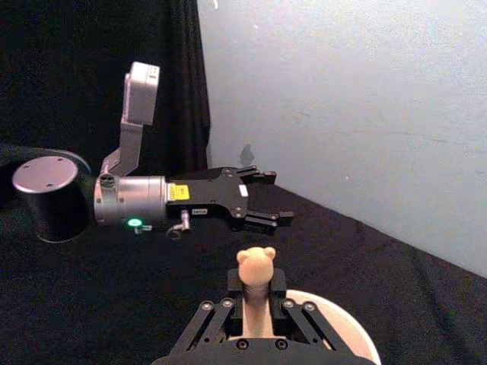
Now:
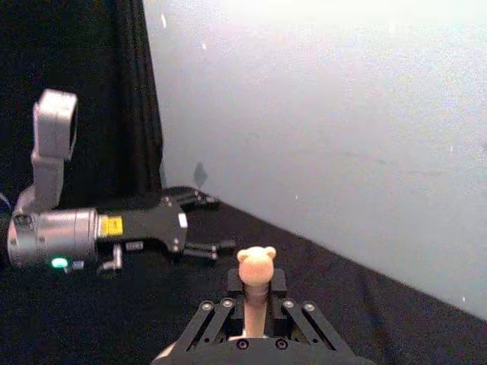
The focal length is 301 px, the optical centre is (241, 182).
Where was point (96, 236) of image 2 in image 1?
[166, 200]
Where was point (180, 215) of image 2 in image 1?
[241, 186]
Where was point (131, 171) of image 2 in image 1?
[179, 151]
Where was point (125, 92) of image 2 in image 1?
[176, 74]
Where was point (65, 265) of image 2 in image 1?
[139, 224]
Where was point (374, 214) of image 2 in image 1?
[431, 194]
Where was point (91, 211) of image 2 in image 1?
[162, 178]
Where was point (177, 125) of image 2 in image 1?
[225, 106]
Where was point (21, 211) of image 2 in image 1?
[106, 173]
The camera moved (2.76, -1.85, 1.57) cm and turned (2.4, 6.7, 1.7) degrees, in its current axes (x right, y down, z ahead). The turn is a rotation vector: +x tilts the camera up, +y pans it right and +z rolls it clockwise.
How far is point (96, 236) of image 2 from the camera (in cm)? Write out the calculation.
Match in image 1: (166, 200)
Lens distortion: small
Corrected for the turn = (166, 200) rotated by (-2.4, -6.7, -1.7) degrees = (128, 216)
Shift in x = 128 - 96 = 32 px
Pixels from centre = 128 - 241 = -113 px
Depth = (focal length × move right - pixels from centre × move ahead) / shift = (301 × 2.76 - (-113) × 1.57) / 32 = (830.76 - (-177.41)) / 32 = 1008.17 / 32 = 31.5 cm
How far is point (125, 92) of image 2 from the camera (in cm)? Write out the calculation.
Match in image 1: (176, 74)
Lens distortion: small
Corrected for the turn = (176, 74) rotated by (-2.4, -6.7, -1.7) degrees = (136, 87)
Shift in x = 136 - 125 = 11 px
Pixels from centre = 136 - 241 = -105 px
Depth = (focal length × move right - pixels from centre × move ahead) / shift = (301 × 2.76 - (-105) × 1.57) / 11 = (830.76 - (-164.85)) / 11 = 995.61 / 11 = 90.5 cm
